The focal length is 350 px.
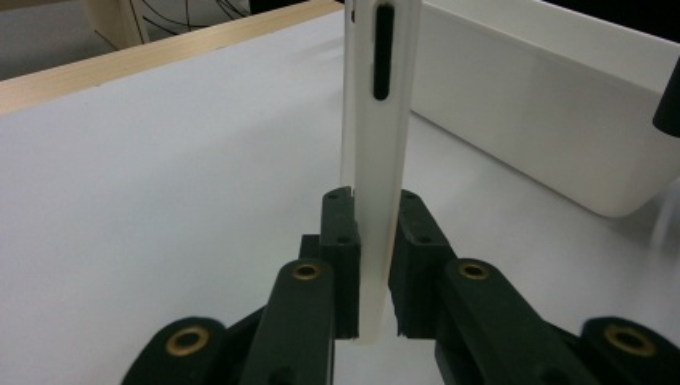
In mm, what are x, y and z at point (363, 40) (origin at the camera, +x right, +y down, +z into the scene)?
(4, -27, 62)

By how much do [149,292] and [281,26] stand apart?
1.336 feet

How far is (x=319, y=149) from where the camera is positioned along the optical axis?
280 mm

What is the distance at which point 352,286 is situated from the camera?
3.13 inches

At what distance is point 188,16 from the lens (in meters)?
1.819

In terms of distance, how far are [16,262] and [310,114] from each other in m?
0.222

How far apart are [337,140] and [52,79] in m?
0.291

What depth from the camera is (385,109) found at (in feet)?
0.222

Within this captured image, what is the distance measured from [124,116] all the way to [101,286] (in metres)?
0.158

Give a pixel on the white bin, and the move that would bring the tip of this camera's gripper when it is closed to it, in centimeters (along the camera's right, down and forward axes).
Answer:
(554,121), offset (13.6, -5.6, 12.1)

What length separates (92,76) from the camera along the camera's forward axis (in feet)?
1.148

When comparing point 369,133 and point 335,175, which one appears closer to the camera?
point 369,133

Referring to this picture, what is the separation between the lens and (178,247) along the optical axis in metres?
0.204

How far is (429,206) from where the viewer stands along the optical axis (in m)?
0.249

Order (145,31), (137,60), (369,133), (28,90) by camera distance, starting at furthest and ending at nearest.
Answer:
(145,31), (137,60), (28,90), (369,133)

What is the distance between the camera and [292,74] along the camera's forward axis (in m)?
0.359

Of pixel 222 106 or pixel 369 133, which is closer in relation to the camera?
pixel 369 133

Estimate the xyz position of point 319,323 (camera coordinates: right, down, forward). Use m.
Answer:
(-0.003, 0.022, 0.058)
